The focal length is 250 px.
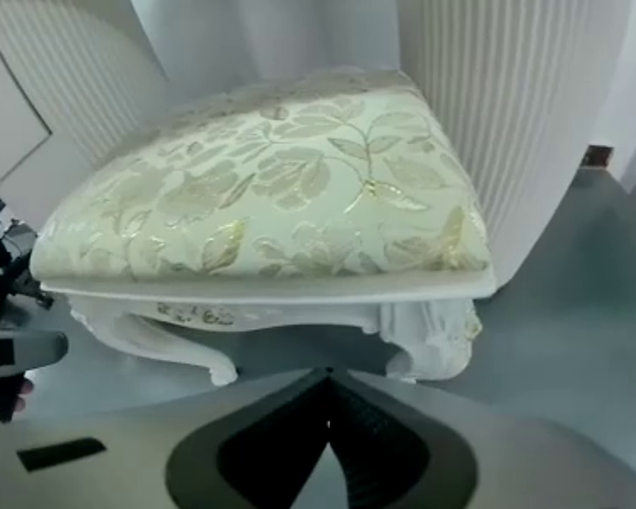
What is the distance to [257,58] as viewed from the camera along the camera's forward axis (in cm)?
55.7

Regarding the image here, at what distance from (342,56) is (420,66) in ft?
1.186

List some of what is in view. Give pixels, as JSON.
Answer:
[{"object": "stool", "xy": [276, 181]}]

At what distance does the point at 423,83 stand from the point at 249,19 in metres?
0.501

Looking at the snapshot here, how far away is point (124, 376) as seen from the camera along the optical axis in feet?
1.665

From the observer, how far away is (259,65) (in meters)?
0.571

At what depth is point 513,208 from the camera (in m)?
0.322

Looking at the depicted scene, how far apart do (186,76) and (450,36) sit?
0.694 m

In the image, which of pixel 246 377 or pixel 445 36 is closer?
pixel 445 36

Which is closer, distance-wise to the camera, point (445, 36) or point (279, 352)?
point (445, 36)

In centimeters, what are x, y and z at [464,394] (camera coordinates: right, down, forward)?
(23.9, 23.4, 35.5)

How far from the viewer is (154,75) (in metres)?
0.315

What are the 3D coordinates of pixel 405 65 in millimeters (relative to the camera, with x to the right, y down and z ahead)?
(123, -273, 304)

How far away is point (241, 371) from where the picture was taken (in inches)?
18.72

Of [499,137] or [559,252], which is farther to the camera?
[559,252]

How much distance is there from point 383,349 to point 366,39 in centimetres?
68.4

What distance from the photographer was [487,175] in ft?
1.013

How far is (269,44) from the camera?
52.7cm
